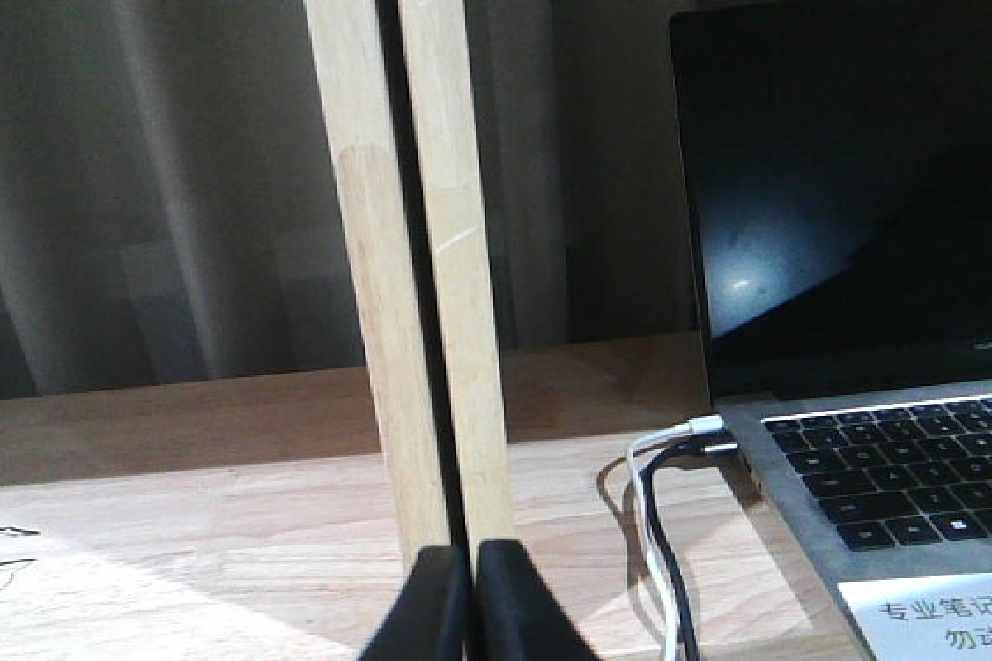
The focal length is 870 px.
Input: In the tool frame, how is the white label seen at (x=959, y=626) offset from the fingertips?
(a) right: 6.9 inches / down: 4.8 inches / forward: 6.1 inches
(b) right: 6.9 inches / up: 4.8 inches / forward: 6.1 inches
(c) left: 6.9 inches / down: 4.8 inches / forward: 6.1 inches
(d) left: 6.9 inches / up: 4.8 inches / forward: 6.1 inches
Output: (a)
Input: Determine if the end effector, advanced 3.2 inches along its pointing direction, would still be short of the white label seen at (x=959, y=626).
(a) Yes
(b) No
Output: (a)
